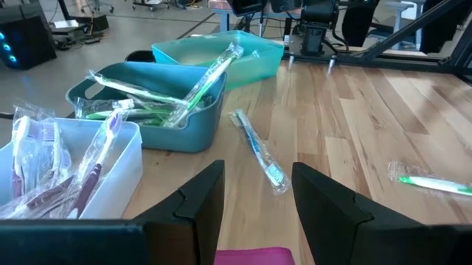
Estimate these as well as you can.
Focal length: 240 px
Does the toothbrush at [428, 182] fall inside the right half of the frame?
=> Yes.
If the robot's leftward approach in the camera view was meant to end in line with the toothbrush at [428, 182], which error did it make, overshot or stopped short?
=> Overshot.
